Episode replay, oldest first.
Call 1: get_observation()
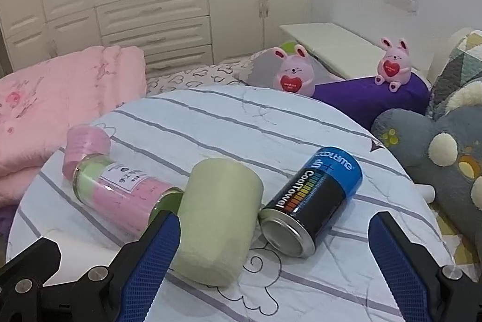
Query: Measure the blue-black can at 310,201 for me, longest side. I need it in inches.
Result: 4.8
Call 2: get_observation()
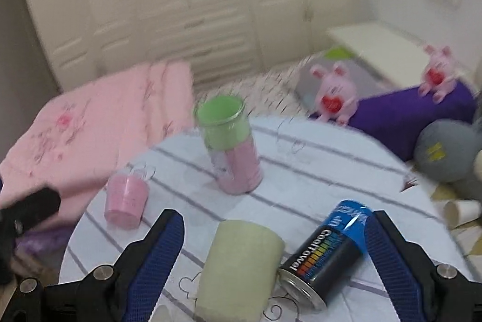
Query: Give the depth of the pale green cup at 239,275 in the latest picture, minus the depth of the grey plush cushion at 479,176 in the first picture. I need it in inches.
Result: -13.0
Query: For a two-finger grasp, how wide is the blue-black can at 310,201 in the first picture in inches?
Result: 2.3
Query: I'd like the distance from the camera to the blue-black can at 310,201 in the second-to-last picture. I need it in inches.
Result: 9.9
